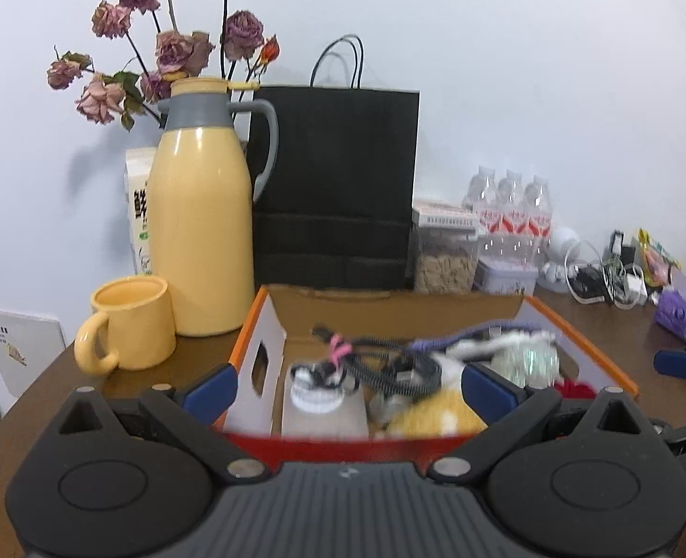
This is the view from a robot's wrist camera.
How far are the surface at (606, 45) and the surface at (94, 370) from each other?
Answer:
43.7 inches
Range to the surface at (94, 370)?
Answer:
11.1 inches
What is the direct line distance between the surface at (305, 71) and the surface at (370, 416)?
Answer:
22.1 inches
